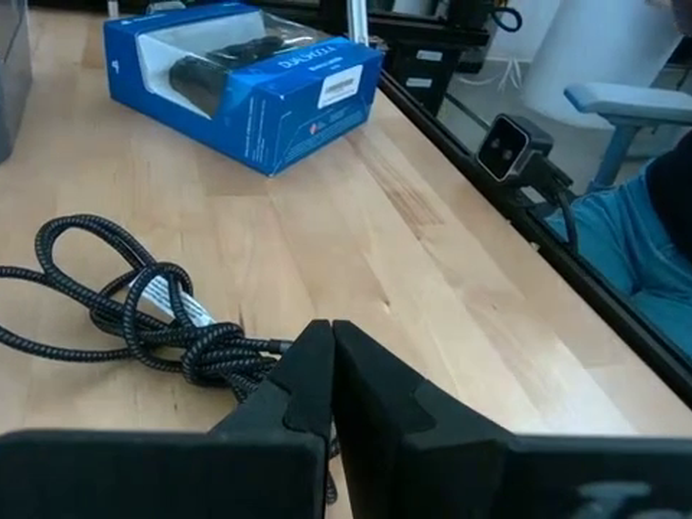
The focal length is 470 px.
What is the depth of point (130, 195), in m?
0.321
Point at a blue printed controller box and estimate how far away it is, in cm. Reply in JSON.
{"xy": [260, 85], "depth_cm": 33.3}
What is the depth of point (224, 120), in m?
0.363
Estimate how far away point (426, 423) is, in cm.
6.0
